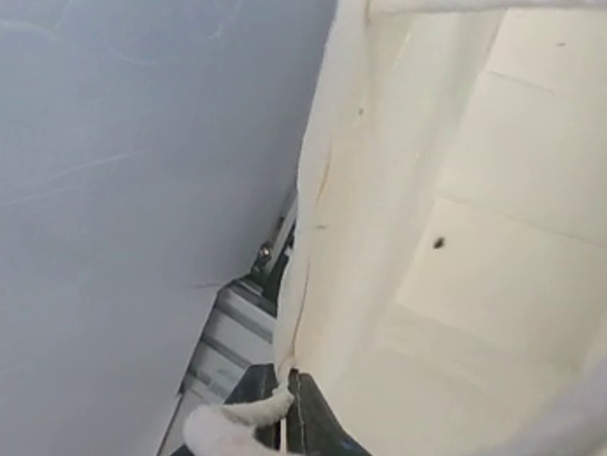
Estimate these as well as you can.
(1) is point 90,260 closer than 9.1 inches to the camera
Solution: no
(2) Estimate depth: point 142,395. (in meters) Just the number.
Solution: 0.442
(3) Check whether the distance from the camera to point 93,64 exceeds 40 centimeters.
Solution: no
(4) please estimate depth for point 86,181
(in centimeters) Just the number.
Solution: 27.6
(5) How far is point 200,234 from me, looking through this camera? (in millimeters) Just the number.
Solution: 392
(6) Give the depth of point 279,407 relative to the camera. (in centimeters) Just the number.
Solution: 11.2
